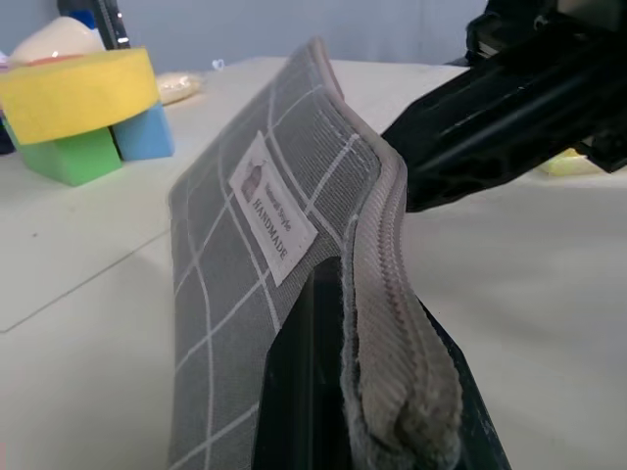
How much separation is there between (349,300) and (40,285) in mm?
239

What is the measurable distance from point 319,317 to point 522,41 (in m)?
0.096

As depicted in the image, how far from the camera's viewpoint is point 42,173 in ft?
1.248

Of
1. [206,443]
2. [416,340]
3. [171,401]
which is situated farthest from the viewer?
[171,401]

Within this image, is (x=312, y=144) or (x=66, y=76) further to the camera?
(x=66, y=76)

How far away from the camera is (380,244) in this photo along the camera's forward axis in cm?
7.1

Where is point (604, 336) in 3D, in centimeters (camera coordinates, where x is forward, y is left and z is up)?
(16.8, -12.7, -4.4)

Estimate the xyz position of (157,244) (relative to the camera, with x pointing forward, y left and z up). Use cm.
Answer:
(25.9, 10.4, -0.6)

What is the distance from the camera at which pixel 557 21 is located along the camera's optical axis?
0.102 m

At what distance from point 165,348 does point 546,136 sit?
6.63 inches

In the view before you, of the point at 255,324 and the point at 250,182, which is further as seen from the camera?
the point at 250,182

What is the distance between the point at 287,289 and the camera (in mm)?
113

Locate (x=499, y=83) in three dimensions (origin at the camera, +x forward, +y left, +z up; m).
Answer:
(0.098, -0.047, 0.039)

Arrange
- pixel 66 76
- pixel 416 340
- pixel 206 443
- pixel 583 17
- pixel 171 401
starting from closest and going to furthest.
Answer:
1. pixel 416 340
2. pixel 583 17
3. pixel 206 443
4. pixel 171 401
5. pixel 66 76

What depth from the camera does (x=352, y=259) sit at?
2.77 inches

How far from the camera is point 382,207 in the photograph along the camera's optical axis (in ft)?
0.262

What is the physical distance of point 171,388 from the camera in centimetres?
15.7

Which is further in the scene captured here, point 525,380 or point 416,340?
point 525,380

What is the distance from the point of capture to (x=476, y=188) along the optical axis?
101mm

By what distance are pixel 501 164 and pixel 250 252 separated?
0.085 meters

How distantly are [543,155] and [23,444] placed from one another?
202 mm

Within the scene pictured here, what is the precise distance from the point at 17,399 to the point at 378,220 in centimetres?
18.0

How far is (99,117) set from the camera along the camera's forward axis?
12.75 inches
